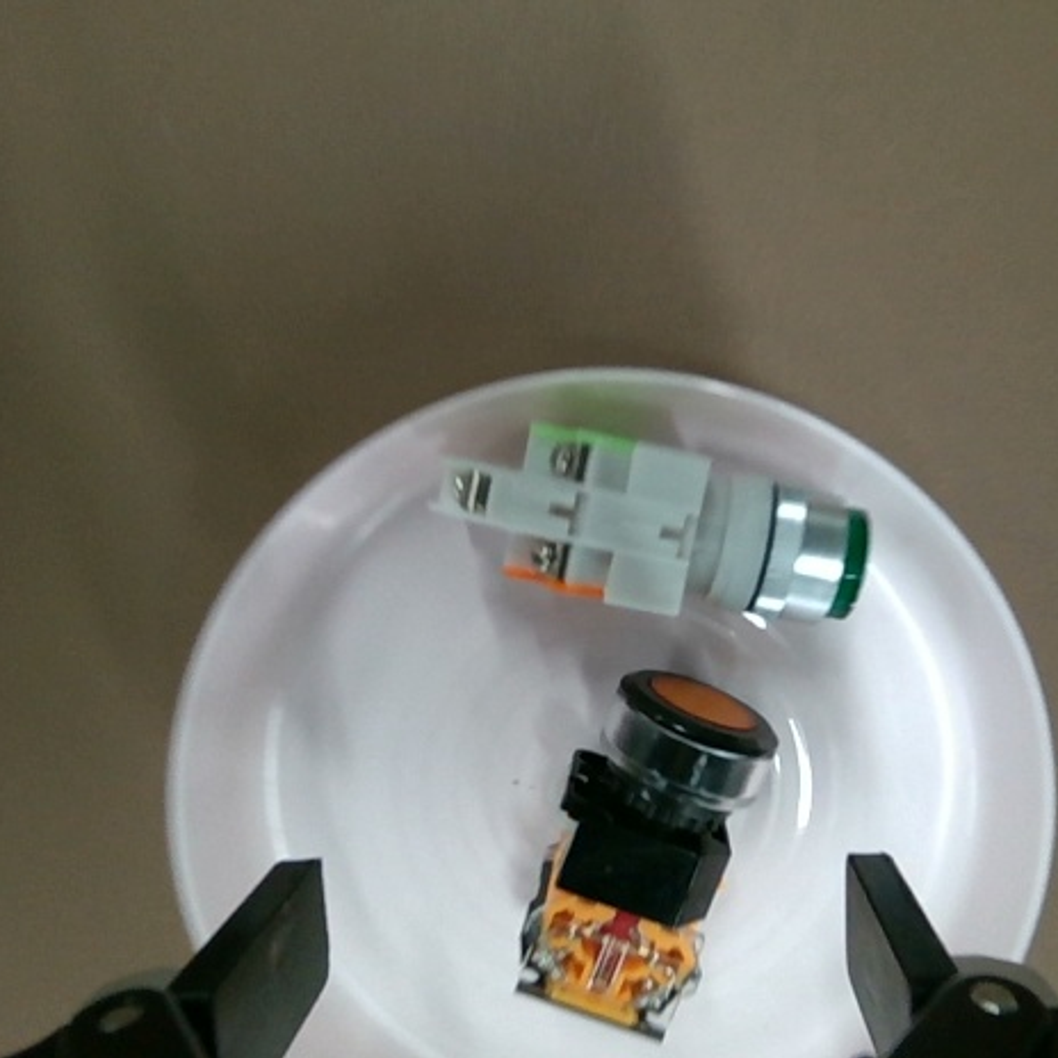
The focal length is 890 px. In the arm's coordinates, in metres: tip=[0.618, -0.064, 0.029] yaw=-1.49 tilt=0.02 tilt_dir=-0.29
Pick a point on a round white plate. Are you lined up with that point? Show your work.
Round white plate: pixel (388, 707)
Spot straight below the gripper: (587, 851)
Error right in the image ≈ -0.045 m
Error up in the image ≈ 0.022 m
Image right, in the arm's axes = (cos(yaw), sin(yaw)) = (cos(-1.49), sin(-1.49)) = (0.081, -0.997)
Image up, in the arm's axes = (-sin(yaw), cos(yaw)) = (0.997, 0.081)
Move = error right × image right + error up × image up = -0.045 × (0.081, -0.997) + 0.022 × (0.997, 0.081) = (0.018, 0.047) m
New position = tip + move = (0.618, -0.064) + (0.018, 0.047) = (0.636, -0.017) m
Distance to move = √(0.018² + 0.047²) = 0.050 m
Lined up (within 0.02 m)? 0.050 ≥ 0.02, so no
